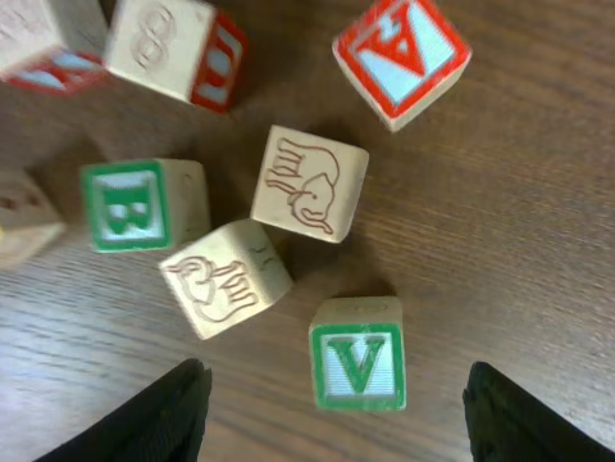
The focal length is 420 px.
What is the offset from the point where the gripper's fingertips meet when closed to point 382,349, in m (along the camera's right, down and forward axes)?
(0.018, 0.003, 0.037)

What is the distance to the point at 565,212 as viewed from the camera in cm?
14.3

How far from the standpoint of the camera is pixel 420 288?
0.157 meters

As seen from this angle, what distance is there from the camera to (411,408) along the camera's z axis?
0.534 feet

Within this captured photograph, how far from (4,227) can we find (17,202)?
1.6 centimetres

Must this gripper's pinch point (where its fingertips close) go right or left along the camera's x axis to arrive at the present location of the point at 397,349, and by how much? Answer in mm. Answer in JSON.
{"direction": "right", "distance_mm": 23}

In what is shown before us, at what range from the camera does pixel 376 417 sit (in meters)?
0.166

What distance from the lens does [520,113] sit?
0.142 m

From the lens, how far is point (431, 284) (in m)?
0.156

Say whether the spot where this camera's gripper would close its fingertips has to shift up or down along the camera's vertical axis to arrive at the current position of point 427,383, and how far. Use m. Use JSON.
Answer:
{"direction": "down", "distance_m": 0.025}

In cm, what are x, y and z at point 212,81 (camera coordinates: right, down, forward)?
(-3.2, -5.1, 14.4)

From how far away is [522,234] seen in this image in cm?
14.7

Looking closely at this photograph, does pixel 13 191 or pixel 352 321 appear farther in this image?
pixel 13 191

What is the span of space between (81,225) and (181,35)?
0.316 ft

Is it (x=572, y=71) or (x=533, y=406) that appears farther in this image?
(x=572, y=71)

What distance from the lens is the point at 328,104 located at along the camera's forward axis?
6.14 inches

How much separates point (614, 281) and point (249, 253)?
0.131 metres

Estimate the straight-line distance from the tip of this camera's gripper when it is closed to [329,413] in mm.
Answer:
86

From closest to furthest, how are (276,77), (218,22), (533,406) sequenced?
(533,406), (218,22), (276,77)

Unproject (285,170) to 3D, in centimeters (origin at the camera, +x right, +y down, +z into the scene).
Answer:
(-0.7, -1.9, 13.1)

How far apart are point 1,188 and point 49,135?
0.095 feet

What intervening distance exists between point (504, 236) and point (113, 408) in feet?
0.596

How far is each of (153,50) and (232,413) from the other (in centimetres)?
14.3

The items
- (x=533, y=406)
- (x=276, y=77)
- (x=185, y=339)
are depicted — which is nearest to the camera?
(x=533, y=406)

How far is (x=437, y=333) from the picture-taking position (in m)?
0.157

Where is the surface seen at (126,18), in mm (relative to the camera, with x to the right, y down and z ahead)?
(-58, -68, 136)

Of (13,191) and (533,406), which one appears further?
(13,191)
